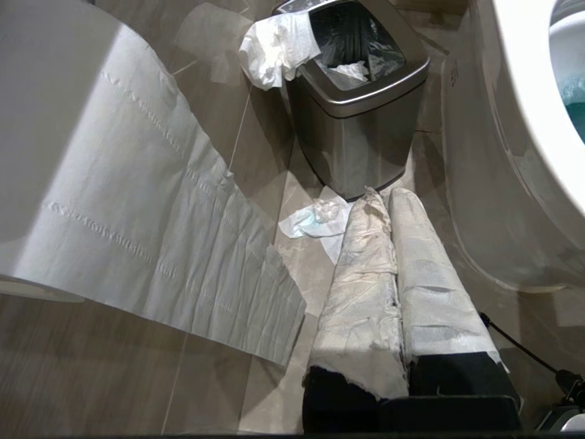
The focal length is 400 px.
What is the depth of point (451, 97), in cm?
75.3
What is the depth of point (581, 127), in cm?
60.8
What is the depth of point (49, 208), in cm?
13.7
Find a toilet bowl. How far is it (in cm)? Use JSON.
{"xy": [525, 153], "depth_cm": 38.2}
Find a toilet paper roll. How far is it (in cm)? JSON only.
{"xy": [49, 153], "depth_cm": 13.9}
